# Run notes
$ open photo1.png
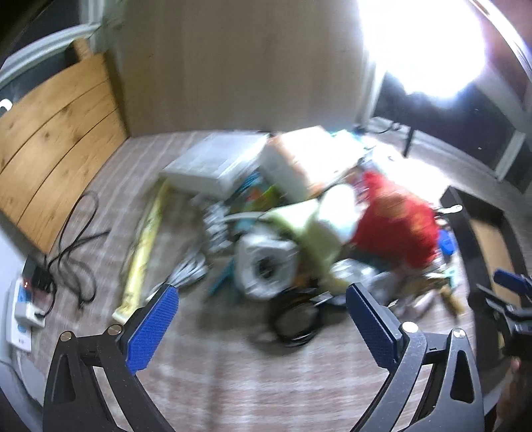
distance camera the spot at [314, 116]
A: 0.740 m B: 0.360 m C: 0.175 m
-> B: 0.360 m
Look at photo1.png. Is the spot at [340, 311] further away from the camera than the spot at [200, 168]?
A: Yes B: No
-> B: No
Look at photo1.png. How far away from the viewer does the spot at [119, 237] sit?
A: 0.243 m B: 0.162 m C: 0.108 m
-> A: 0.243 m
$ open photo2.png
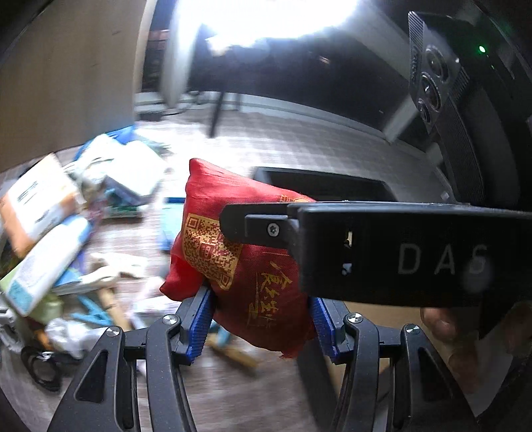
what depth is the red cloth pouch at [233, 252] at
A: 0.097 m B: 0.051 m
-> A: 0.097 m
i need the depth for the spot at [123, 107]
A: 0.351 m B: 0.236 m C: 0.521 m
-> B: 0.236 m
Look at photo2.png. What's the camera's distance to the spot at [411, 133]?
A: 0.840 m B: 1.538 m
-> A: 0.840 m
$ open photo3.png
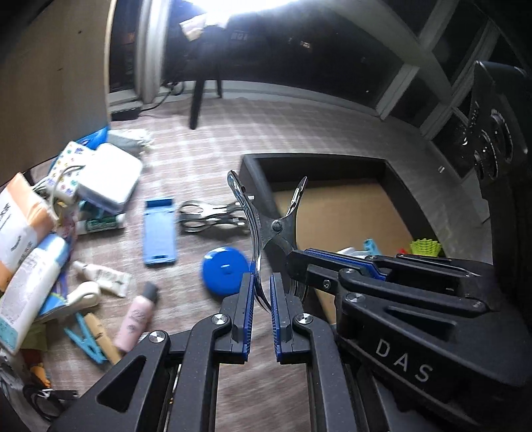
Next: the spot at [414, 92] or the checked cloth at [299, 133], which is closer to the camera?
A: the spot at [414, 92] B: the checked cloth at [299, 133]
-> B: the checked cloth at [299, 133]
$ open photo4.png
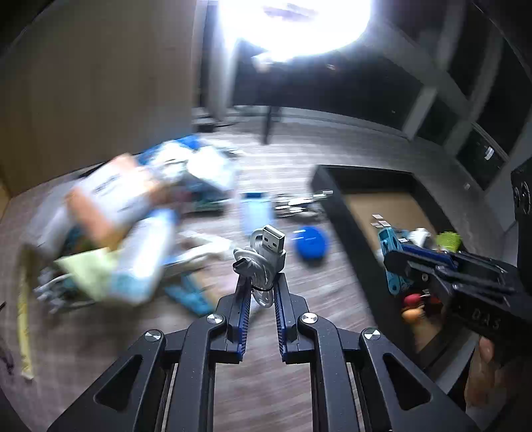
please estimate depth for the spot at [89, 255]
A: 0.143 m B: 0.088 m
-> A: 0.143 m
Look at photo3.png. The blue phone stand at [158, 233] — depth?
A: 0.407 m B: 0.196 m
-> B: 0.196 m
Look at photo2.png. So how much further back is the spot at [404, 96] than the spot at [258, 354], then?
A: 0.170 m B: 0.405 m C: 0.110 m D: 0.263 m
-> B: 0.405 m
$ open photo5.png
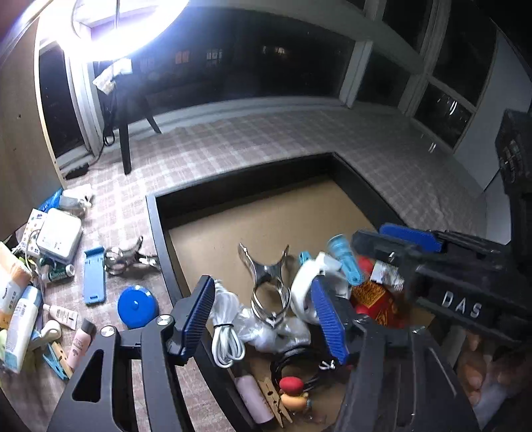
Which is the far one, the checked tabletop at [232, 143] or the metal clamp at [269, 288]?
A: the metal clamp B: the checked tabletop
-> B: the checked tabletop
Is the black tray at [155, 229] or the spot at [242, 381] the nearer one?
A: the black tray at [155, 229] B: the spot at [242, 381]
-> B: the spot at [242, 381]
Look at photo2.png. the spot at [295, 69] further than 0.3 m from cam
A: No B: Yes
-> B: Yes
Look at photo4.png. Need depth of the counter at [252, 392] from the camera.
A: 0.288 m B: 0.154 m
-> B: 0.154 m
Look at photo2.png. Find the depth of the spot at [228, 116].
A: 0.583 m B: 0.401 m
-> B: 0.401 m
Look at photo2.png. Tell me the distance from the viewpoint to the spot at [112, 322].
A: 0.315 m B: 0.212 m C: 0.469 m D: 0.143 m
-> D: 0.143 m
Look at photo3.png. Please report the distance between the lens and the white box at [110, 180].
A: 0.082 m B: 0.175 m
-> B: 0.175 m
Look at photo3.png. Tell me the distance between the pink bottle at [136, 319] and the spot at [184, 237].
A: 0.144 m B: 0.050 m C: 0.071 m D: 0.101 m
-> D: 0.101 m
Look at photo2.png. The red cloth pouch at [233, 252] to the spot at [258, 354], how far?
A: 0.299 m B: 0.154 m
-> B: 0.154 m
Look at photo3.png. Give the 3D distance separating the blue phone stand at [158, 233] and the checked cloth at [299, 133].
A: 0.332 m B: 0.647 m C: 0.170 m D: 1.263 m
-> A: 0.332 m
